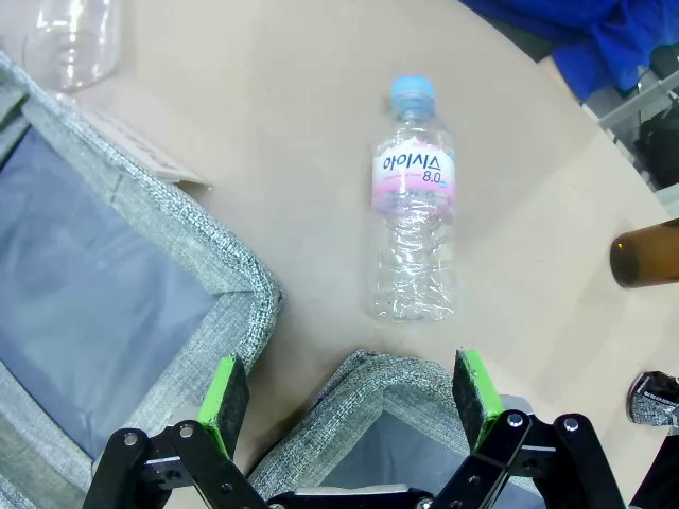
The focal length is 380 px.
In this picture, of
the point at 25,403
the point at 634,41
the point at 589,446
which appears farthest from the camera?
the point at 634,41

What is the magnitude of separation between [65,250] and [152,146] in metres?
0.100

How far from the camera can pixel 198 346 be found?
22.7 cm

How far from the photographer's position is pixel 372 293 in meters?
0.265

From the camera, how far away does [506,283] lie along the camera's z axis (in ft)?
0.923

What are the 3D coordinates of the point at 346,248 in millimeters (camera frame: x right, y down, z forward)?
(4, -9, 266)

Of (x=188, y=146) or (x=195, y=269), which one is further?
(x=188, y=146)

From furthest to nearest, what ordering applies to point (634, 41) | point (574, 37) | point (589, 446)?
point (574, 37), point (634, 41), point (589, 446)

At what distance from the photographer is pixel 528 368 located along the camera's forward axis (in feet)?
0.904

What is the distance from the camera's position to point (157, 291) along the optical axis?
0.234 metres

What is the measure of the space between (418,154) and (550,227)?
150 millimetres

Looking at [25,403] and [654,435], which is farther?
[654,435]

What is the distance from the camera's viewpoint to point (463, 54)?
1.003ft

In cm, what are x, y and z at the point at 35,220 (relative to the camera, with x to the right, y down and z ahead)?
(-23.2, -3.2, 22.7)

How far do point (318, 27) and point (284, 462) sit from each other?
0.322 metres

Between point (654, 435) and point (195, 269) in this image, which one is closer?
point (195, 269)

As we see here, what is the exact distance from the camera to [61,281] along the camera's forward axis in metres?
0.227

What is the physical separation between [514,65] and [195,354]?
0.370 m

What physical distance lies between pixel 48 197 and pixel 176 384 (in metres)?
0.173

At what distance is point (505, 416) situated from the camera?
95 mm

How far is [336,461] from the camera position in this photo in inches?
9.38

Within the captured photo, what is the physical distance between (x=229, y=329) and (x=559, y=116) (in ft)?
1.135

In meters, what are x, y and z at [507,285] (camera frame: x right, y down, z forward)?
(0.130, 0.019, 0.281)
